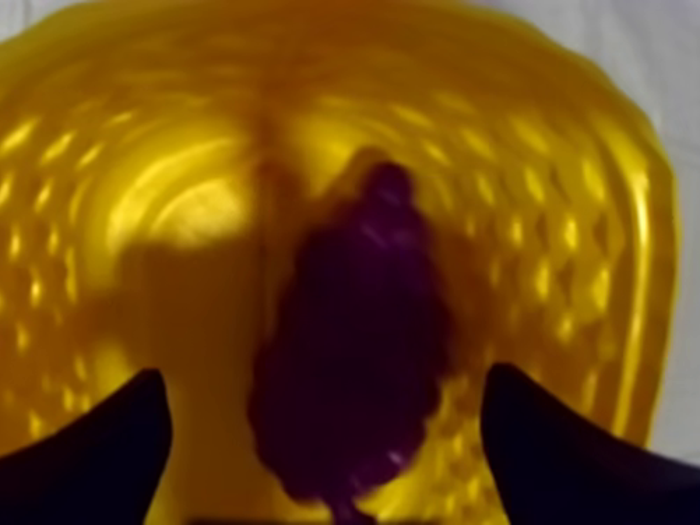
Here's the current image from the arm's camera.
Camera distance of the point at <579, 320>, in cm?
approx. 15 cm
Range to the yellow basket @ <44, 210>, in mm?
approx. 143 mm
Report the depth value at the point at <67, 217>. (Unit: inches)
approx. 6 in
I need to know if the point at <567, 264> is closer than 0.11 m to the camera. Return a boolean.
false
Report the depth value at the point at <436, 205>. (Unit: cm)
approx. 18 cm
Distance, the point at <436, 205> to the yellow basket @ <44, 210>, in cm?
approx. 13 cm
